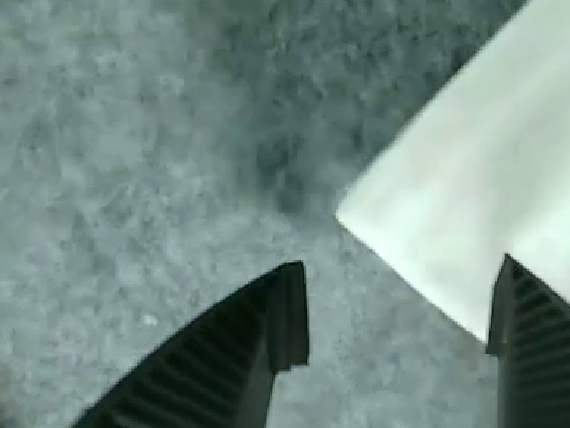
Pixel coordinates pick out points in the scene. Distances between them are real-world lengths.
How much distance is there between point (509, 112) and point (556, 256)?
0.030 meters

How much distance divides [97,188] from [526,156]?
8.6 cm

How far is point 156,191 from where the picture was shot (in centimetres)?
13.8

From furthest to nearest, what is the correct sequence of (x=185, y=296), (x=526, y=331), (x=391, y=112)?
1. (x=185, y=296)
2. (x=391, y=112)
3. (x=526, y=331)

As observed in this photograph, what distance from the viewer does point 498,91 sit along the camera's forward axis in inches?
4.80

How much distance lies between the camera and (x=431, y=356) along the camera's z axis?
0.492 feet

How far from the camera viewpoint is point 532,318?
0.353 feet

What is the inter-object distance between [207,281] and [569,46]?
0.088 metres

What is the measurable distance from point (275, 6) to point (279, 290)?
5.2 centimetres

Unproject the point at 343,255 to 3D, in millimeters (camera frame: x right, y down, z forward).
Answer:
(12, 9, 141)

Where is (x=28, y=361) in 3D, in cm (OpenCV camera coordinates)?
(-5.7, 3.3, 15.9)

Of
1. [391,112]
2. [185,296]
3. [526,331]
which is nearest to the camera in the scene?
[526,331]

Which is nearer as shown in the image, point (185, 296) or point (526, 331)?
point (526, 331)

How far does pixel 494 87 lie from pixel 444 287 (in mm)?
43

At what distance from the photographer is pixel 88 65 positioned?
0.418 ft

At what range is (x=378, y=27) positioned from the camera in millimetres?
120

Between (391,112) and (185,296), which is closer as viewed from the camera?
(391,112)

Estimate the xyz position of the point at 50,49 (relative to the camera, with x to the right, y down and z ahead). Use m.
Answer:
(-0.043, -0.031, 0.127)

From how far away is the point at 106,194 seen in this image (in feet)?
0.457

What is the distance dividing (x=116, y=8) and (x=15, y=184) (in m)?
0.043

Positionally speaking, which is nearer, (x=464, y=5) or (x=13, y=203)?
(x=464, y=5)

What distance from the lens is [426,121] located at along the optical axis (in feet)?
0.413

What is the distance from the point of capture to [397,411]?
157 millimetres
